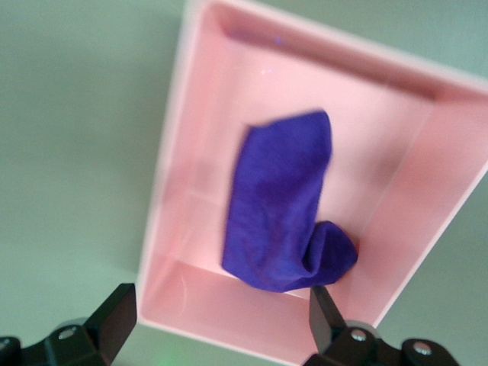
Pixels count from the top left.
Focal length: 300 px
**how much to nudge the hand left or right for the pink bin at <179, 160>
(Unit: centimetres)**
left by 5.0 centimetres

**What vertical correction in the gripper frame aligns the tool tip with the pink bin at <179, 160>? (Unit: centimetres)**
up by 6.8 centimetres

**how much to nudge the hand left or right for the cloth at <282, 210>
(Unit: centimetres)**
right by 5.3 centimetres

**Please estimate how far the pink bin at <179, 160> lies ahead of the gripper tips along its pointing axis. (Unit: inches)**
4.8 inches

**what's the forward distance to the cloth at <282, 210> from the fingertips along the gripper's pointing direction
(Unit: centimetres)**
16.8 centimetres

